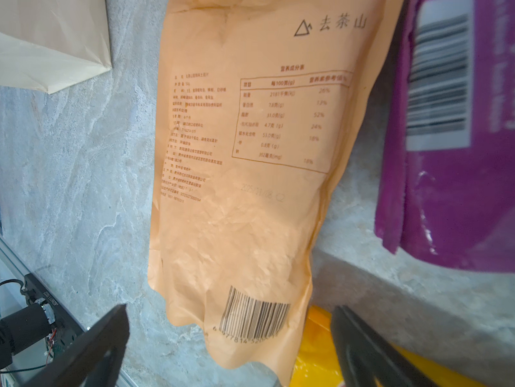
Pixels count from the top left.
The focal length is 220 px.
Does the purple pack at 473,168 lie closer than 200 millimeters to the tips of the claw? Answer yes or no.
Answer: Yes
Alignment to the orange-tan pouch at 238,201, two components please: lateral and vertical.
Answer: Right: 2 millimeters / up: 17 millimeters
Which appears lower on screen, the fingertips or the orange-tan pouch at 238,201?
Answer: The fingertips
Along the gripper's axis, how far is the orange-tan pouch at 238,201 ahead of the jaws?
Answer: 67 millimeters
